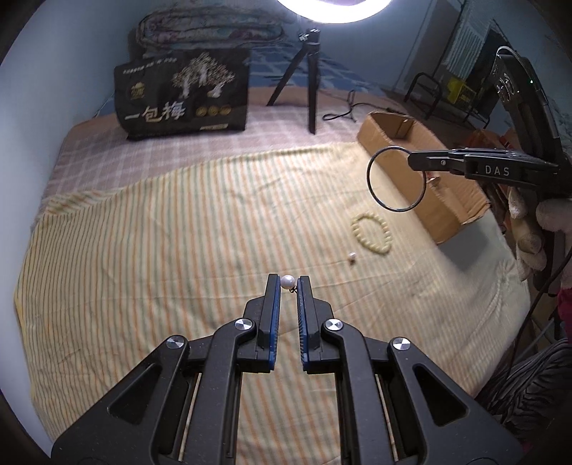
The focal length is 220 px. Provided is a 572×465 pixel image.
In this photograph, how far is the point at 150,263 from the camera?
0.667 ft

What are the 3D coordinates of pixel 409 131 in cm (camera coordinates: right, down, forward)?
(28.5, -21.8, 42.0)

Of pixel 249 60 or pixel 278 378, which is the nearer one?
pixel 278 378

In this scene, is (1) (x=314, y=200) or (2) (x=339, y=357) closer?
(2) (x=339, y=357)

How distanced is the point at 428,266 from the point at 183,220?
12.95 inches

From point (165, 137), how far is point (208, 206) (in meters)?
0.184

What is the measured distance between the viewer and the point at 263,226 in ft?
0.838

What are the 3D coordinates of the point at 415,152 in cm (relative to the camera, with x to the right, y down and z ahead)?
(12.3, -7.0, 17.7)

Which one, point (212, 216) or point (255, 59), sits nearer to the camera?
point (212, 216)

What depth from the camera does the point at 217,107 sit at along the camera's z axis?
0.305 metres

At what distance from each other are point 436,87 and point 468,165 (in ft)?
7.894

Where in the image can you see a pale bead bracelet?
(371,246)

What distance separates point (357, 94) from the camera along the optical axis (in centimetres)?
56.4

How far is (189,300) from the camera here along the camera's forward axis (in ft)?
0.635

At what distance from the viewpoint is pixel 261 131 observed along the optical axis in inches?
14.27

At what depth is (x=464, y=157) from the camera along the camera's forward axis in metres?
0.119

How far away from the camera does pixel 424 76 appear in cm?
144.0

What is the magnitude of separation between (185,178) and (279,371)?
0.259m

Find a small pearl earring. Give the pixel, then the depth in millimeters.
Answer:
(287, 282), 121 millimeters

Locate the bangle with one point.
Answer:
[371,186]
